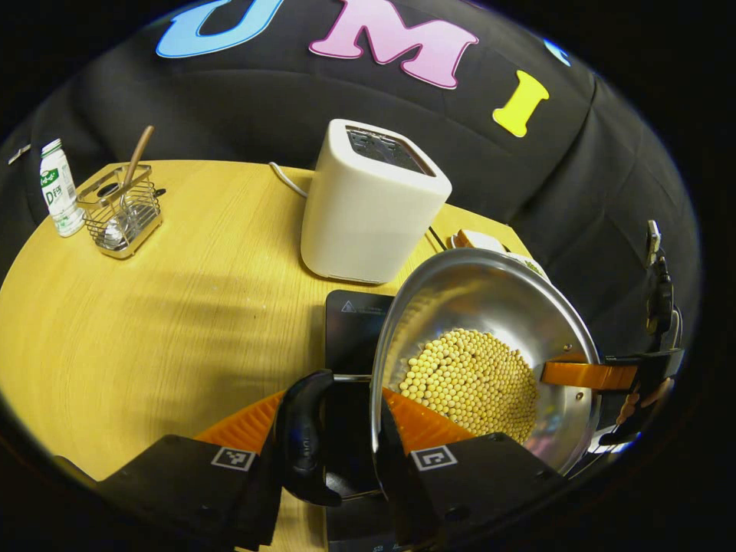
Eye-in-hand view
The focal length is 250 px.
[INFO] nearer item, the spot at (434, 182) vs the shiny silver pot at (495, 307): the spot at (434, 182)
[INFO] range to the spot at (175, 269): 23.2 centimeters
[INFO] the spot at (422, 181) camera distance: 19.5 centimeters
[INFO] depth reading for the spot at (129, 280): 19.2 centimeters
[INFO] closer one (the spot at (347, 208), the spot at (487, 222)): the spot at (347, 208)
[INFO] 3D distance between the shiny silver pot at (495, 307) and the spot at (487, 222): 41.0 centimeters
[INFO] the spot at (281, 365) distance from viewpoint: 21.2 centimeters
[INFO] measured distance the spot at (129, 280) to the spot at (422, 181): 34.3 centimeters
